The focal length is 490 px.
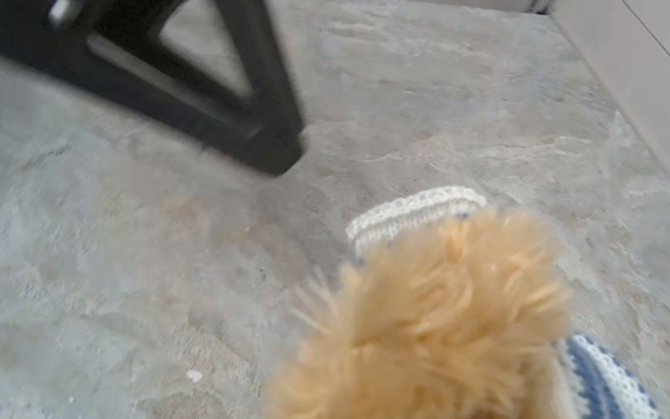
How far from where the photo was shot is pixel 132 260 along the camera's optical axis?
1.146 feet

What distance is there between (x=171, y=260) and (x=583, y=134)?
0.491 metres

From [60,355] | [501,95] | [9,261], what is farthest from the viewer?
[501,95]

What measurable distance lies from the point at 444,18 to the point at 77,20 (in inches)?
23.47

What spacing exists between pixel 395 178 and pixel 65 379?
293 millimetres

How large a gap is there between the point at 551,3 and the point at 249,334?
0.709 meters

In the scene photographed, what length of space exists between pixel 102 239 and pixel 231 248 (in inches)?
3.32

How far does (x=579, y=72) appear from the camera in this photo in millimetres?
668

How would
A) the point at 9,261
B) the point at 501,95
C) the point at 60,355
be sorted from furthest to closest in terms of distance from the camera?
the point at 501,95 → the point at 9,261 → the point at 60,355

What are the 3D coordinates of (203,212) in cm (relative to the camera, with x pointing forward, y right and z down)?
(38.7, -9.8, 0.5)

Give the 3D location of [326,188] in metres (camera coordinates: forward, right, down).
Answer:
(0.431, -0.006, -0.014)

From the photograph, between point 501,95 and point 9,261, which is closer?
point 9,261

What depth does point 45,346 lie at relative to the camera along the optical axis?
0.304 meters

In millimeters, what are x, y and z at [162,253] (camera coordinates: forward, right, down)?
(359, -120, 32)

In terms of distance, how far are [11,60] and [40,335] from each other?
0.754 ft

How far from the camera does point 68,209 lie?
14.36 inches

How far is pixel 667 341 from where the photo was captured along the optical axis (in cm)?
41.4

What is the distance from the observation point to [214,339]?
327mm

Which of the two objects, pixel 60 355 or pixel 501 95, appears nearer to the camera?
pixel 60 355

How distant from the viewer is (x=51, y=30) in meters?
0.128

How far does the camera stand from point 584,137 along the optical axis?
57.9cm

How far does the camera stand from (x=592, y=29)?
71.0 centimetres
